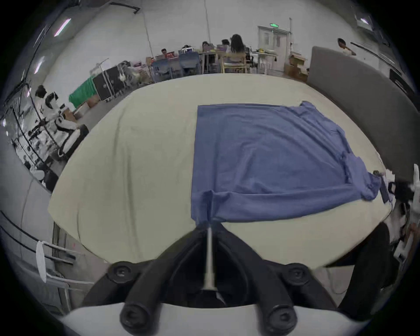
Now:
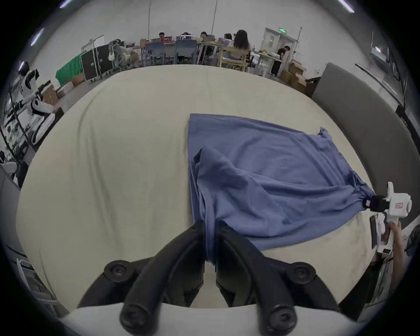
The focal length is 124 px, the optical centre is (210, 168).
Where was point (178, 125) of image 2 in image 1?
[192, 112]
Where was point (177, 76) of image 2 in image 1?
[187, 85]
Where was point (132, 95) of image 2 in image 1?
[157, 102]
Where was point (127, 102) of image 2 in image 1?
[154, 106]
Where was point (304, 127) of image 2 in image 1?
[288, 103]
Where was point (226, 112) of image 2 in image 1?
[223, 101]
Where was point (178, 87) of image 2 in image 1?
[189, 92]
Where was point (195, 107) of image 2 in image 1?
[203, 101]
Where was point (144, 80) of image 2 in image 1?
[162, 91]
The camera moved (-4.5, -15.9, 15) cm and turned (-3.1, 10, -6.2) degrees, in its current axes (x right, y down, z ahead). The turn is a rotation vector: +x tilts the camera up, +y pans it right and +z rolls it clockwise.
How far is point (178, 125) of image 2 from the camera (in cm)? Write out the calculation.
Same point in image 1: (192, 112)
Lens distortion: too large to triangulate
Depth by eye ≈ 30.2 cm
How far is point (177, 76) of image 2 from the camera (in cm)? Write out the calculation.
Same point in image 1: (187, 85)
Lens distortion: too large to triangulate
Depth by eye ≈ 57.0 cm
